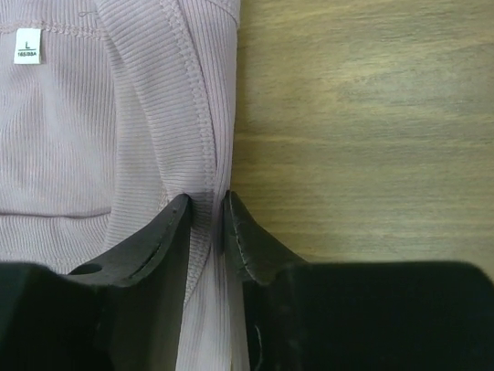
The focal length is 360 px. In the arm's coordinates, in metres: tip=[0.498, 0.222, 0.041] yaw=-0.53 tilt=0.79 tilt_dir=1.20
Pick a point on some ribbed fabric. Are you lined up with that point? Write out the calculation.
Ribbed fabric: at (56, 156)
Spot straight below the gripper: (206, 200)
Gap right in the image ≈ -0.071 m
Gap up in the image ≈ 0.018 m
Image right, in the arm's axes = (cos(yaw), sin(yaw)) = (cos(-0.53), sin(-0.53)) = (0.863, -0.506)
Image up, in the arm's axes = (-sin(yaw), cos(yaw)) = (0.506, 0.863)
Move = gap right · image right + gap up · image up = -0.071 · (0.863, -0.506) + 0.018 · (0.506, 0.863) = (-0.052, 0.051) m
Goal = tip + move = (0.498, 0.222) + (-0.052, 0.051) = (0.446, 0.273) m
Distance to move = √((-0.052)² + 0.051²) = 0.073 m
Lined up (within 0.02 m)? 0.073 ≥ 0.02, so no
